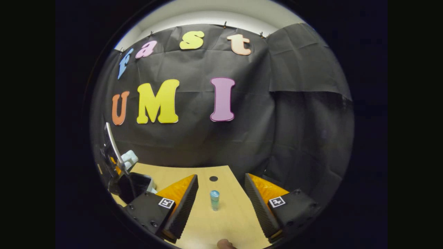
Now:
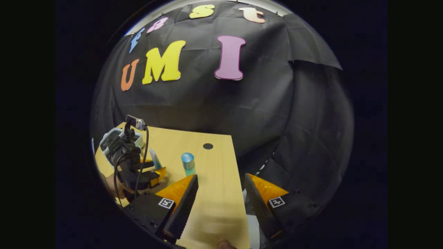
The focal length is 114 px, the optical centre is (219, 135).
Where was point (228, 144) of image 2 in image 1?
[229, 173]
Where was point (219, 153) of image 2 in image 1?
[225, 182]
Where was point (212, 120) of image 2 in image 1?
[211, 156]
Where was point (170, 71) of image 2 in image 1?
[167, 113]
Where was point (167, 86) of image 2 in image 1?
[165, 128]
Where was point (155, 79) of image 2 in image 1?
[152, 120]
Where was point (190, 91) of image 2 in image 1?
[188, 132]
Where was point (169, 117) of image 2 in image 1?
[169, 156]
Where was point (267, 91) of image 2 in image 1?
[254, 124]
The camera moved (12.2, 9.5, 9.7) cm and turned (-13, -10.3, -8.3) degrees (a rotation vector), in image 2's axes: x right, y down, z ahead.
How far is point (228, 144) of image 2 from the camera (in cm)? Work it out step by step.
Match in image 1: (229, 173)
Lens distortion: too large to triangulate
Depth by eye ≈ 67.6 cm
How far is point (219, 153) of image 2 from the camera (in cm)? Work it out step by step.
Match in image 1: (225, 182)
Lens distortion: too large to triangulate
Depth by eye ≈ 59.4 cm
